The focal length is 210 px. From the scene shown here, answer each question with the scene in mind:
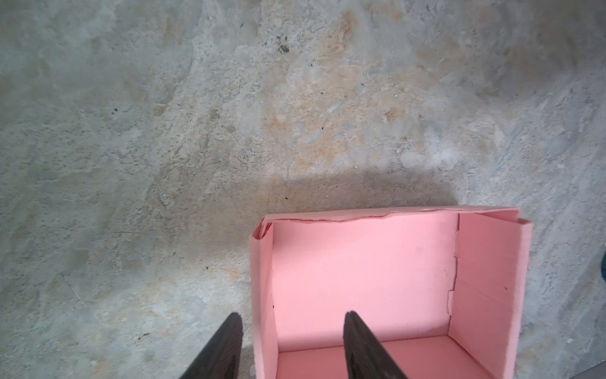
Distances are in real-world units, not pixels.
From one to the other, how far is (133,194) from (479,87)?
25.2 cm

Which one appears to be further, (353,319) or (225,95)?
(225,95)

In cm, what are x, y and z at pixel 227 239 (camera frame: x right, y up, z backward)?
(-4.6, -2.5, -15.1)

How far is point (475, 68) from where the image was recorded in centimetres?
15.0

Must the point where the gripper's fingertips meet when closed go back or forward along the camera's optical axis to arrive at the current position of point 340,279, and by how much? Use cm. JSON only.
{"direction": "forward", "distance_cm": 6.5}

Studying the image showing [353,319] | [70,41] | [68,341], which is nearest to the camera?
[353,319]

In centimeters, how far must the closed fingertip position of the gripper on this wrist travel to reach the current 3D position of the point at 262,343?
3.4

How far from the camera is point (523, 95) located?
15.6 centimetres

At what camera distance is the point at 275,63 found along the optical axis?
14.0 centimetres

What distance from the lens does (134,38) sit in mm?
132

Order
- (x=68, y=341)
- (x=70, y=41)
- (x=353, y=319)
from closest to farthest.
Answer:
(x=353, y=319) < (x=70, y=41) < (x=68, y=341)

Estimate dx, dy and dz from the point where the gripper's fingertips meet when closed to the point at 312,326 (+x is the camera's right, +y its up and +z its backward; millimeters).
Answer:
(17, -39, -68)

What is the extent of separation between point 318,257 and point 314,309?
3.8 centimetres

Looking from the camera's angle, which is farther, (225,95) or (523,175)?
(523,175)

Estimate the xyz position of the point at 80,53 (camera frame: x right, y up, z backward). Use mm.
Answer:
(-131, 86, -131)

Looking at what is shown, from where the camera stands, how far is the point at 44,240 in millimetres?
141

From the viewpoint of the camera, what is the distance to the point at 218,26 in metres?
0.14

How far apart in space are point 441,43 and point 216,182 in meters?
0.18

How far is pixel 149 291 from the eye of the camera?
0.494 feet

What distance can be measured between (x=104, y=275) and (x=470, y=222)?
0.26 meters

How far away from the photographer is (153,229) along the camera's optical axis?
14.6cm

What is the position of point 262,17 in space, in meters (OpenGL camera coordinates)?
(-0.019, 0.111, -0.136)

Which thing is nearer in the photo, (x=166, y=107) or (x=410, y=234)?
(x=166, y=107)

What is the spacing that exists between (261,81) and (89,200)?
0.445 ft

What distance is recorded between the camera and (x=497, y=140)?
0.16 meters

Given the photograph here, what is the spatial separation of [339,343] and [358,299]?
0.119ft

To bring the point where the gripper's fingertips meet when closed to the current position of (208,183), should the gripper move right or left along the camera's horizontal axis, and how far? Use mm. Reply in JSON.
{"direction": "left", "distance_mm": 57}
